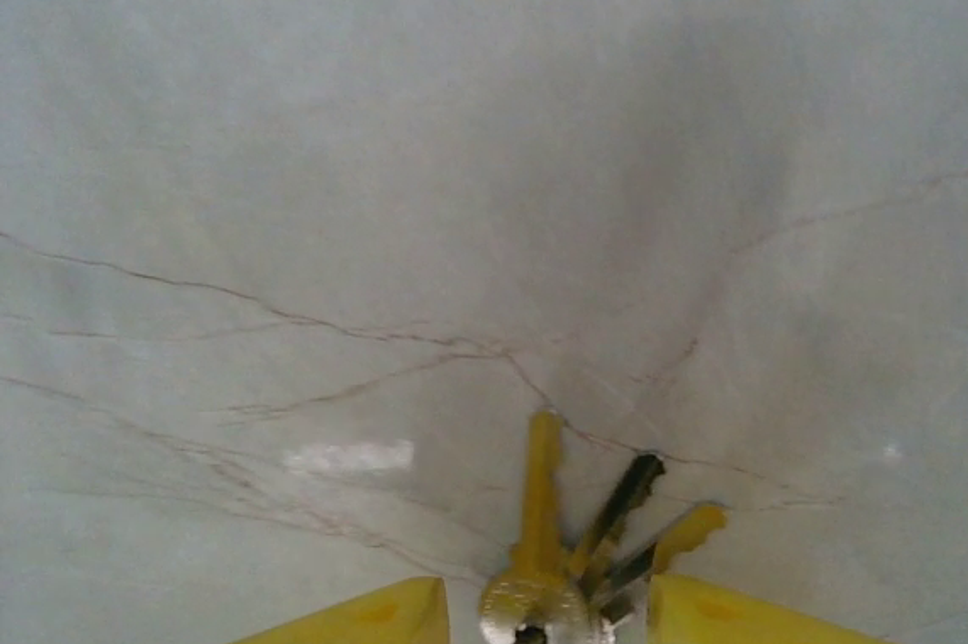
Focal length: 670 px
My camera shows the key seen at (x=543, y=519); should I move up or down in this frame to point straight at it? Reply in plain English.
The answer is up.

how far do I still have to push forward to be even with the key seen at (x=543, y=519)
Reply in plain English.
0.6cm along the approach axis.

